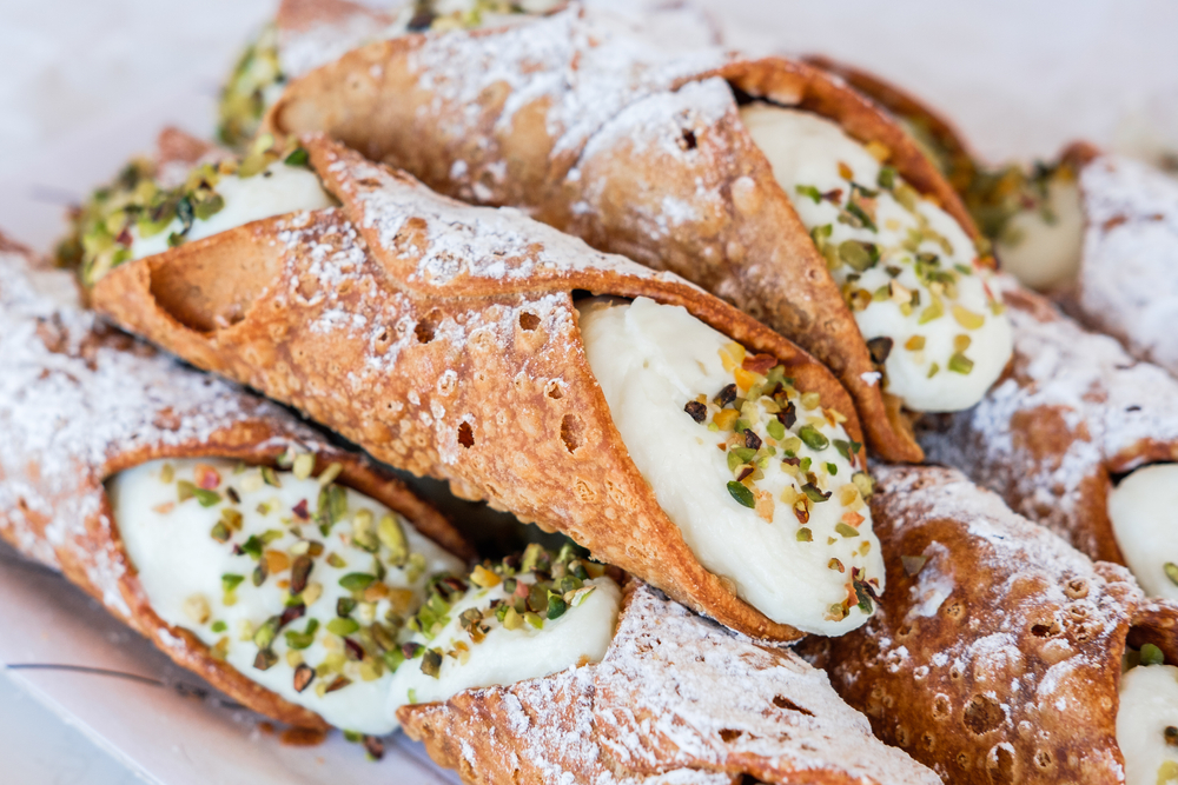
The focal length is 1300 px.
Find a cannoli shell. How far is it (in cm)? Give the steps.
Position in the image: (447, 356)
Endpoints: (123, 267), (859, 438)
Apparent size = √((859 - 123)² + (438 - 267)²) = 756 px
True size ≈ 10.6 cm
Depth = focal length · true size / apparent size = 1300 · 10.6 / 756 = 18.2 cm
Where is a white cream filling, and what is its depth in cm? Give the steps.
Position in the image: (206, 561)
Endpoints: (107, 484), (390, 674)
Apparent size = √((390 - 107)² + (674 - 484)²) = 341 px
True size ≈ 5.2 cm
Depth = focal length · true size / apparent size = 1300 · 5.2 / 341 = 19.8 cm
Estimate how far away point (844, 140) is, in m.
0.206
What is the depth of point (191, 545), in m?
0.196
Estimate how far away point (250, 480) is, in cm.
20.0
